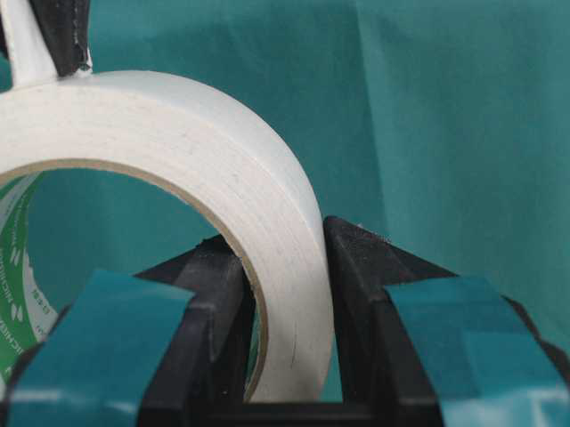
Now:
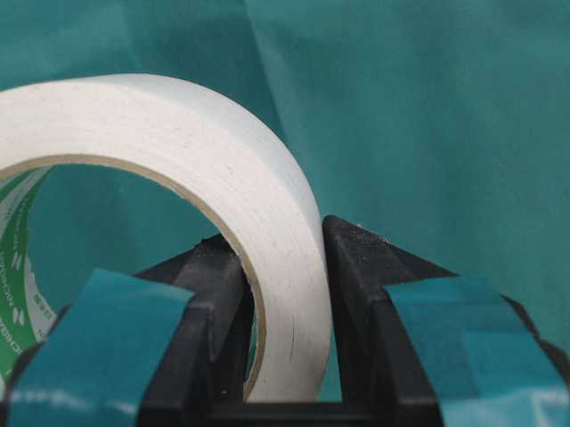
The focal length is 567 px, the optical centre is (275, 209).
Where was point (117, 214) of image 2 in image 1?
hidden
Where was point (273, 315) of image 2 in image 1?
moved
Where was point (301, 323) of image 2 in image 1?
moved
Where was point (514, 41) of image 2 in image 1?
out of view
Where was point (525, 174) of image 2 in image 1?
out of view
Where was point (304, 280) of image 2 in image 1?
moved
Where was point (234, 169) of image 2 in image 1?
moved
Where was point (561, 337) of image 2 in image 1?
out of view
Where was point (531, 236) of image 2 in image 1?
out of view
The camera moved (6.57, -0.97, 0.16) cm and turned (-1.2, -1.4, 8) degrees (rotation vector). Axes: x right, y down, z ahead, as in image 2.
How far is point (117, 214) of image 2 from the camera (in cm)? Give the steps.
In image 1: hidden, so can't triangulate
Estimated depth ~ 30.9 cm
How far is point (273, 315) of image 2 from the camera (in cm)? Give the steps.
In image 1: it moved, so can't triangulate
Estimated depth ~ 12.1 cm
